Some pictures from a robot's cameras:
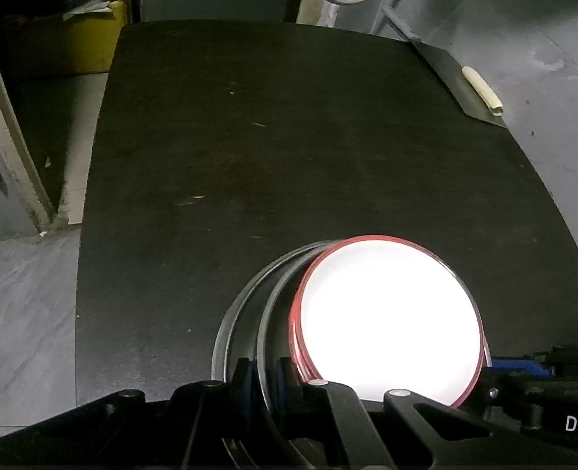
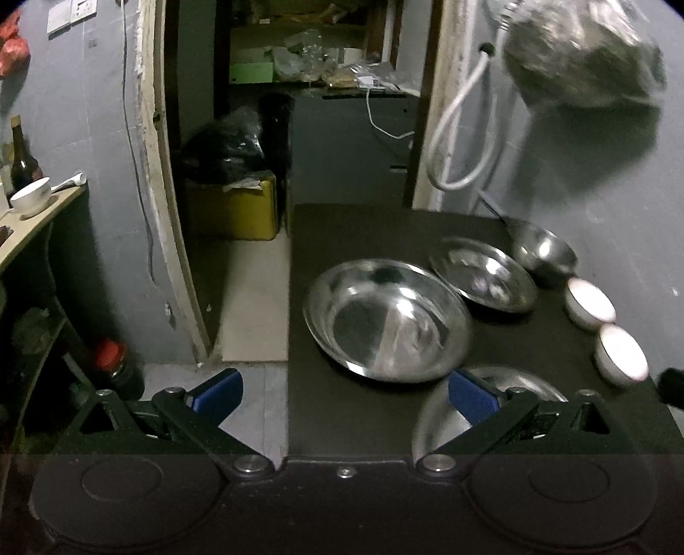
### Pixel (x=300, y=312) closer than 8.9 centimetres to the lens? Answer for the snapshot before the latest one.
Nope

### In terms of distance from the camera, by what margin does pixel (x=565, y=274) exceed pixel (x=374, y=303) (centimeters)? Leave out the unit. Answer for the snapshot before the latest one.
15.8

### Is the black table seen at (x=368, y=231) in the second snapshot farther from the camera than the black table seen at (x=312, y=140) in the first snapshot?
Yep

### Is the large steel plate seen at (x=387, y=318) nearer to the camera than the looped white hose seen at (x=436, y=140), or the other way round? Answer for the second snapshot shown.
large steel plate

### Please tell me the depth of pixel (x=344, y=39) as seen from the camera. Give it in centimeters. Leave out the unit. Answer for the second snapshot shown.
145.0

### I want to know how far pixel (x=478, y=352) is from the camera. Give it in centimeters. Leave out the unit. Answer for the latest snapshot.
31.6

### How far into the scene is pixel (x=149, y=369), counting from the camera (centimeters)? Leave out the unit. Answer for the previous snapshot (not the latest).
19.3

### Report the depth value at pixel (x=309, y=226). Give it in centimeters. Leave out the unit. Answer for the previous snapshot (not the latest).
27.1

